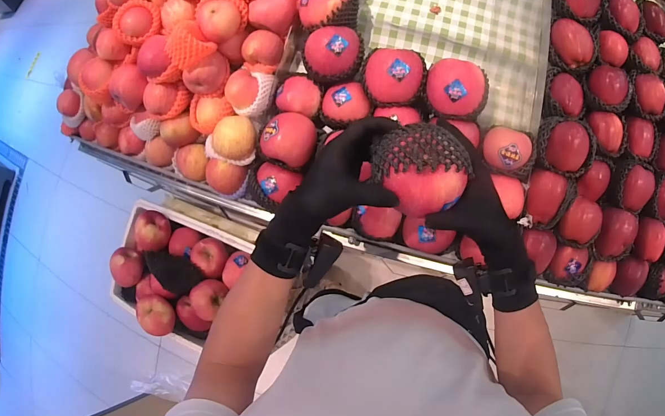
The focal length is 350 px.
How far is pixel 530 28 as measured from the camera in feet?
1.76

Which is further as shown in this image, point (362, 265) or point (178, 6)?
point (362, 265)

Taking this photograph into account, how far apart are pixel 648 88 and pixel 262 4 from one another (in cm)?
74.4

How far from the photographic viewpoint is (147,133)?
652mm

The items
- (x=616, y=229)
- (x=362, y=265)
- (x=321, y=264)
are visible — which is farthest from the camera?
(x=362, y=265)

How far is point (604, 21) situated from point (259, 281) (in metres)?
0.75

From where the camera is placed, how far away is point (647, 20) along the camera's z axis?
405 mm

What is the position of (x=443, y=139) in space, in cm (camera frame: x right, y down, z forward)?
(11.8, -7.3, 35.4)

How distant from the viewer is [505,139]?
1.675 ft

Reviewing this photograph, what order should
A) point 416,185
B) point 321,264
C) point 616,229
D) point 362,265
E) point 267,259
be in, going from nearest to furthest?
point 416,185 → point 267,259 → point 321,264 → point 616,229 → point 362,265

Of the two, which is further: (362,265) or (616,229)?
(362,265)

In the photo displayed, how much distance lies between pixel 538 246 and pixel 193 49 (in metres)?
0.69

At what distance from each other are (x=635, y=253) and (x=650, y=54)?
0.41m

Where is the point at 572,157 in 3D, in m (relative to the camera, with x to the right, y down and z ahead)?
(0.410, -0.081, 0.488)

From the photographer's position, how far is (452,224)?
366 mm

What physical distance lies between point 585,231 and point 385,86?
440mm

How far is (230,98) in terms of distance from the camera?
0.58 metres

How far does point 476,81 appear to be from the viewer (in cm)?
48.9

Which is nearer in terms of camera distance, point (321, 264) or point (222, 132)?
point (321, 264)

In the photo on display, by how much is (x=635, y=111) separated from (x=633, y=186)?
14.9cm

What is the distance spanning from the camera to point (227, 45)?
567 millimetres

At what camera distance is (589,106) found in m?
0.49

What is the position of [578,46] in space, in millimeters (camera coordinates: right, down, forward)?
(433, -284, 450)
